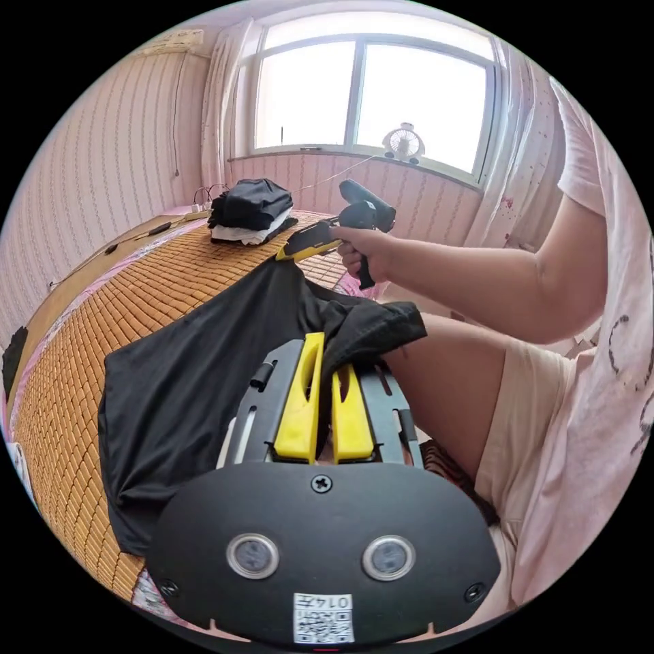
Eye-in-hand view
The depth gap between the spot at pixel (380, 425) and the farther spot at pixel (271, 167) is 117 centimeters.
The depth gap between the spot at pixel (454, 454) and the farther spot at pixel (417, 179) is 76 centimeters.
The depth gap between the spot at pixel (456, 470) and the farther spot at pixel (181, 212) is 87 centimeters.
